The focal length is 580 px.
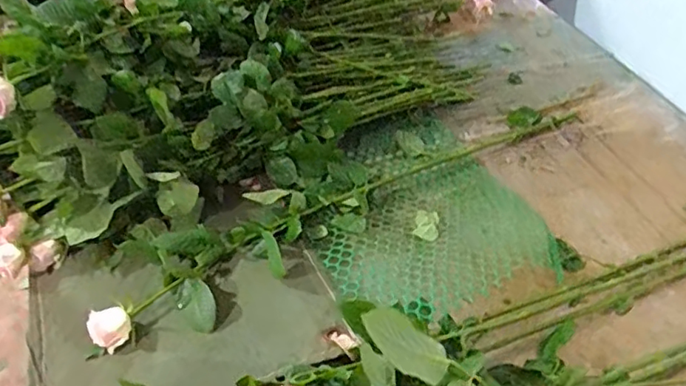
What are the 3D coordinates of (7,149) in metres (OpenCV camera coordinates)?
(-0.393, -0.052, 0.678)

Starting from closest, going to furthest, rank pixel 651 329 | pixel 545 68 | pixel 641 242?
1. pixel 651 329
2. pixel 641 242
3. pixel 545 68

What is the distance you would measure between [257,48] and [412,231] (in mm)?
347

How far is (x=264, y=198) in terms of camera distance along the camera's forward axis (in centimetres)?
75.1

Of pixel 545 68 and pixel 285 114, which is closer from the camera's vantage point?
pixel 285 114

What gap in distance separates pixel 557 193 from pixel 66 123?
66.2cm

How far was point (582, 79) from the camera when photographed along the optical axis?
1.01 m

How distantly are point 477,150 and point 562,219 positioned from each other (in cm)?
16.6

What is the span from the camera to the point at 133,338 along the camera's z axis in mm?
627

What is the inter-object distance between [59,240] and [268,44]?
0.39 metres

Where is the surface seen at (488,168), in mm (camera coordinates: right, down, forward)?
(217, -37, 859)

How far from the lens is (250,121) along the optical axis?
78.6cm

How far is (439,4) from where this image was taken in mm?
1133

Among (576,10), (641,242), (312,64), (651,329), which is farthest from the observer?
(576,10)

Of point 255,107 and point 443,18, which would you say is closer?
point 255,107

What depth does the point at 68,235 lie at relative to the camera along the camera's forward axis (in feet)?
2.24

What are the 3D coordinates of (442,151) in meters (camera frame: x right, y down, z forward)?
(0.152, -0.063, 0.885)

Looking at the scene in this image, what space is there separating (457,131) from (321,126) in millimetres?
231

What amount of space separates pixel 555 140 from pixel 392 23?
35.5 centimetres

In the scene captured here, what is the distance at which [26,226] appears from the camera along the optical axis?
0.68m

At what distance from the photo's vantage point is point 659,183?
0.85 meters

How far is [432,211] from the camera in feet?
2.56

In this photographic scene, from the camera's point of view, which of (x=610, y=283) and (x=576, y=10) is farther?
(x=576, y=10)
